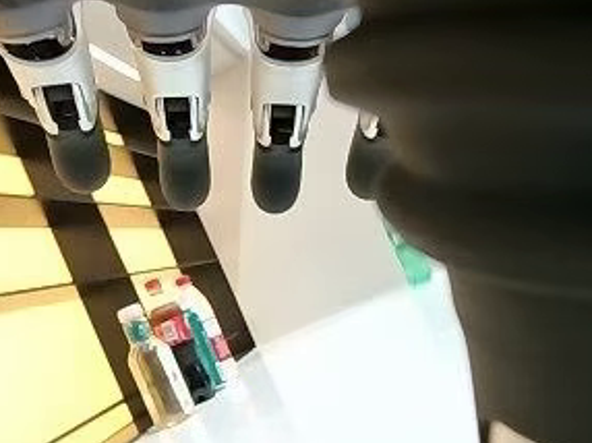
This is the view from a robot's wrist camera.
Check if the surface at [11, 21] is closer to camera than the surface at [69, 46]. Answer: Yep.
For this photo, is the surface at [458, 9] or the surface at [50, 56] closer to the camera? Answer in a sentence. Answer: It looks like the surface at [458, 9] is nearer.
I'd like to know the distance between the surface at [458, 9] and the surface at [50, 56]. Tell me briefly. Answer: About 12 cm.
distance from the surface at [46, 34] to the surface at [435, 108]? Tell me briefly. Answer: Somewhere around 10 cm.
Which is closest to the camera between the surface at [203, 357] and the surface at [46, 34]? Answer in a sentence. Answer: The surface at [46, 34] is closer.
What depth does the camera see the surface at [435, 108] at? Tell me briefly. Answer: 6 cm from the camera.
